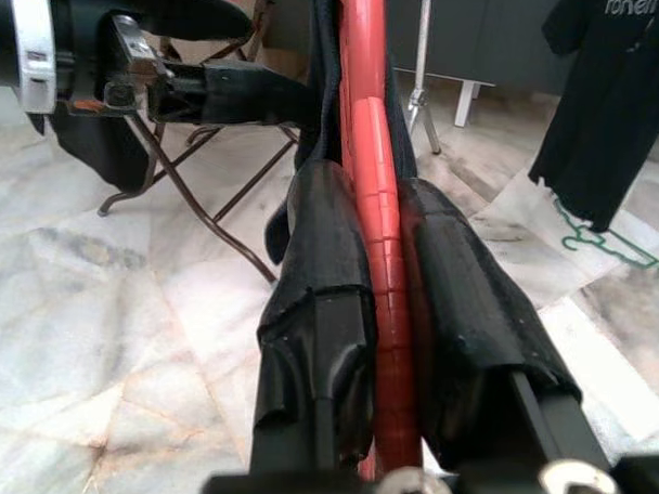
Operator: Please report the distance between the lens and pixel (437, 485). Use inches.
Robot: 2.6 in.
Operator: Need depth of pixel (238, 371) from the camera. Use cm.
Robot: 90.4 cm.
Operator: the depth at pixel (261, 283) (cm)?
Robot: 106.3 cm.
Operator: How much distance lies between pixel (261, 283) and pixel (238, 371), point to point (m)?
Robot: 0.231 m.
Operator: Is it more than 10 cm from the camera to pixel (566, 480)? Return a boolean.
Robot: False
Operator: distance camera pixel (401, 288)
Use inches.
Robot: 2.8 in.
